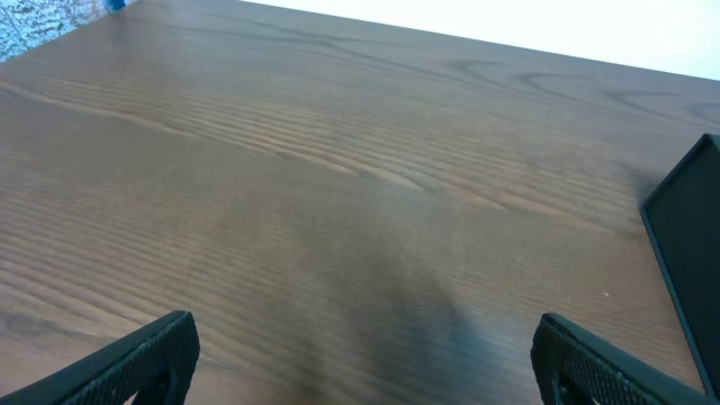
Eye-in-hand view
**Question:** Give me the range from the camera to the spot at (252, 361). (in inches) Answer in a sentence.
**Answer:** The spot at (252, 361) lies at roughly 8.5 inches from the camera.

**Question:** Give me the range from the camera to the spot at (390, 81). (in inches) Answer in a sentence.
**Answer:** The spot at (390, 81) lies at roughly 17.7 inches from the camera.

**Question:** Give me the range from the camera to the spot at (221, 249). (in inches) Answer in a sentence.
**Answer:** The spot at (221, 249) lies at roughly 10.7 inches from the camera.

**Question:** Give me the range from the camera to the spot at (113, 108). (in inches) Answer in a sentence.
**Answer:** The spot at (113, 108) lies at roughly 15.2 inches from the camera.

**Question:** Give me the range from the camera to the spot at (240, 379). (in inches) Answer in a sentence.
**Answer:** The spot at (240, 379) lies at roughly 8.3 inches from the camera.

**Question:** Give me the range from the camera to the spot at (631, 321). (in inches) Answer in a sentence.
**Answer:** The spot at (631, 321) lies at roughly 9.7 inches from the camera.

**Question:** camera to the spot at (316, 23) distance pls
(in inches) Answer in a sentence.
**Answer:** Measured from the camera, the spot at (316, 23) is 22.1 inches away.

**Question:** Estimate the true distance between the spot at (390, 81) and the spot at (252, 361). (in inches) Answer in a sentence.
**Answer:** The estimated distance from the spot at (252, 361) to the spot at (390, 81) is 13.9 inches.

